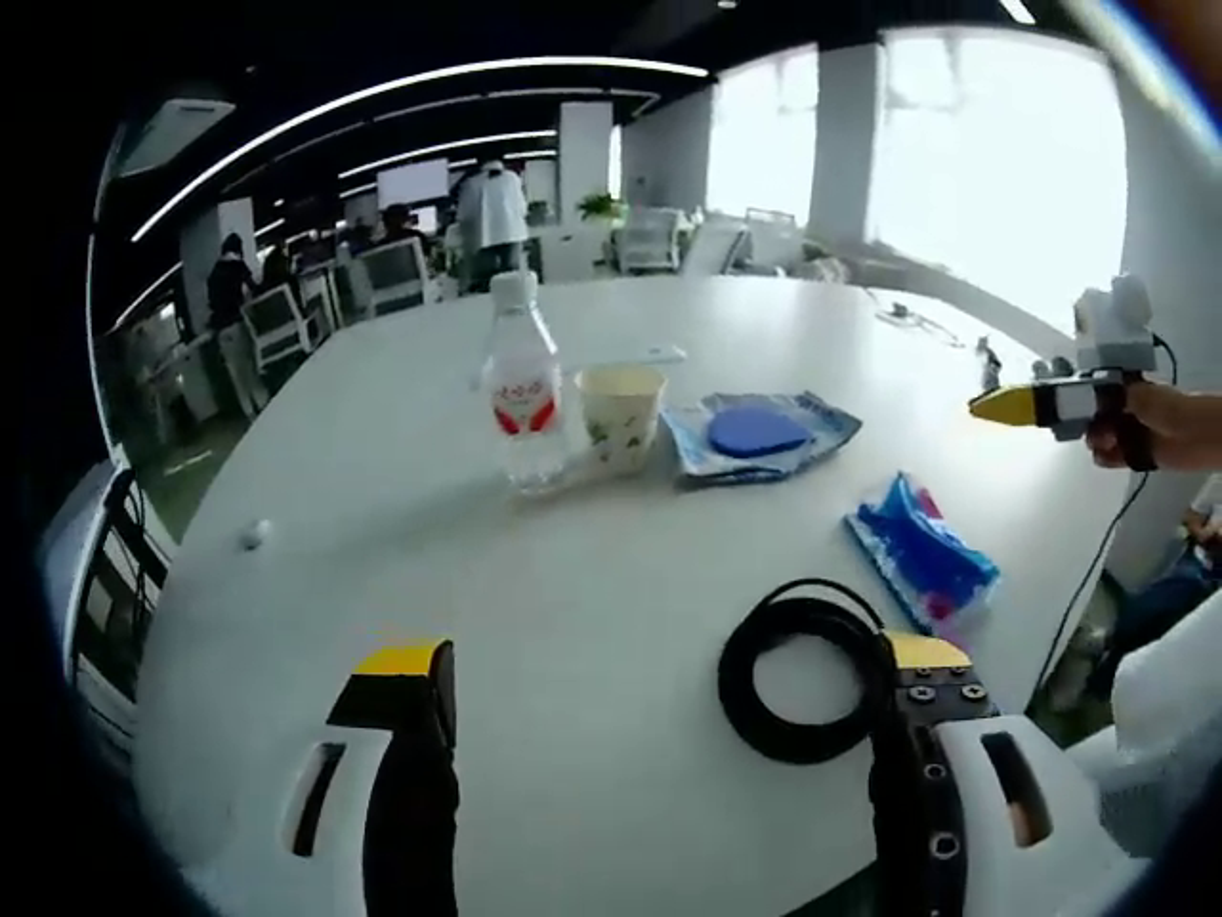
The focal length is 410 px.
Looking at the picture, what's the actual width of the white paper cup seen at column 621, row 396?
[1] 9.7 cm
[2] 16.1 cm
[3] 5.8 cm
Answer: 3
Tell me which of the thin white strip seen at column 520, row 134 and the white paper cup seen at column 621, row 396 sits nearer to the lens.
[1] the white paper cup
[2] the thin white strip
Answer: 1
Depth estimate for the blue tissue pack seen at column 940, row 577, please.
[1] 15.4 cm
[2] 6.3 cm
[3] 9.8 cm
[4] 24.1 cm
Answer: 4
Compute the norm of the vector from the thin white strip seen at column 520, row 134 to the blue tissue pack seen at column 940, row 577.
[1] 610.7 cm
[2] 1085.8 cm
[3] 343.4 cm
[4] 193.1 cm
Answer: 1
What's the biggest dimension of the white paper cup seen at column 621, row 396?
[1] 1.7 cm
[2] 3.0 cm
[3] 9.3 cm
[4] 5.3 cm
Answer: 3
